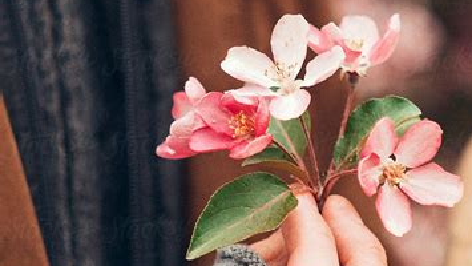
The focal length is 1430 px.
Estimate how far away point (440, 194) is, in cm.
52.5
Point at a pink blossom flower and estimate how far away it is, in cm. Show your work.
Pixel: (282, 68)
Opposite edges: (233, 77), (342, 51)
Span in the image = √((342 - 233)² + (77 - 51)²) = 112 px
Physical span ≈ 4.1 cm
Depth = focal length × physical span / span in the image = 1430 × 4.1 / 112 = 52.3 cm
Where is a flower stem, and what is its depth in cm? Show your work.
Pixel: (342, 128)
Opposite edges: (325, 197), (353, 75)
Span in the image = √((353 - 325)² + (197 - 75)²) = 125 px
Physical span ≈ 4.8 cm
Depth = focal length × physical span / span in the image = 1430 × 4.8 / 125 = 54.9 cm
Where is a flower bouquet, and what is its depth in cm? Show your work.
Pixel: (287, 132)
Opposite edges: (157, 148), (439, 127)
Span in the image = √((439 - 157)² + (148 - 127)²) = 283 px
Physical span ≈ 10.4 cm
Depth = focal length × physical span / span in the image = 1430 × 10.4 / 283 = 52.6 cm
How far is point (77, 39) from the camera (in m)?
0.717
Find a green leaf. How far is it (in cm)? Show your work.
Pixel: (241, 212)
Opposite edges: (186, 253), (286, 185)
Span in the image = √((286 - 186)² + (253 - 185)²) = 121 px
Physical span ≈ 4.4 cm
Depth = focal length × physical span / span in the image = 1430 × 4.4 / 121 = 52.0 cm
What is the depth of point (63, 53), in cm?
70.2
